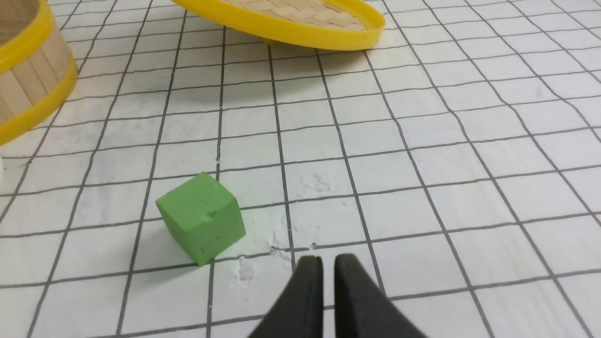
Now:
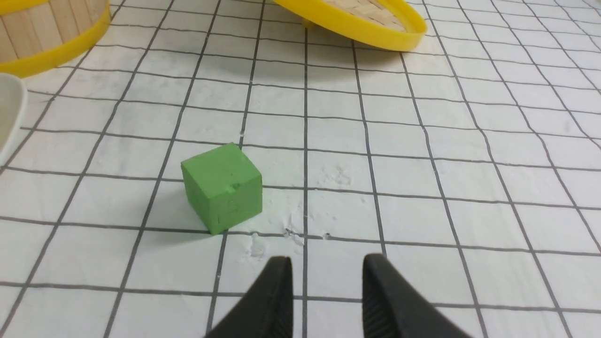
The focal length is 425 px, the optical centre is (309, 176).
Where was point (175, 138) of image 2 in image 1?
[153, 177]
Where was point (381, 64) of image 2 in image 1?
[346, 65]
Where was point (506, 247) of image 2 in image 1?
[493, 223]
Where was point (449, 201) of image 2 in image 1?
[429, 188]
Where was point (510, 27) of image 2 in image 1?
[470, 5]
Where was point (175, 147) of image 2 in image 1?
[153, 186]
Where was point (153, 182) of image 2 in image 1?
[136, 224]
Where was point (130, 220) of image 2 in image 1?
[118, 266]
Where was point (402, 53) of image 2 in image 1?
[365, 51]
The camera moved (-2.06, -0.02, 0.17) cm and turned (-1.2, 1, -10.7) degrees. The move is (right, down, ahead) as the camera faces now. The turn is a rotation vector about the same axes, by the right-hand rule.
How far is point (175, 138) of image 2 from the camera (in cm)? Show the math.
Match in image 1: (153, 177)
Lens distortion: small
With the camera's turn undone = (153, 177) rotated by (1.2, -1, 10.7) degrees = (148, 138)
Parallax in x = 148 − 175 = -27 px
Pixels from centre = 148 − 309 = -161 px
Depth = (focal length × move right − pixels from centre × move ahead) / parallax = (425 × (-2.06) − (-161) × 0.17) / (-27) = (-875.5 − (-27.37)) / (-27) = -848.13 / (-27) = 31.4 cm
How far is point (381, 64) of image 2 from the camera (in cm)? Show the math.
Match in image 1: (346, 65)
Lens distortion: small
With the camera's turn undone = (346, 65) rotated by (1.2, -1, 10.7) degrees = (360, 64)
Parallax in x = 360 − 381 = -21 px
Pixels from centre = 360 − 309 = 51 px
Depth = (focal length × move right − pixels from centre × move ahead) / parallax = (425 × (-2.06) − 51 × 0.17) / (-21) = (-875.5 − 8.67) / (-21) = -884.17 / (-21) = 42.1 cm
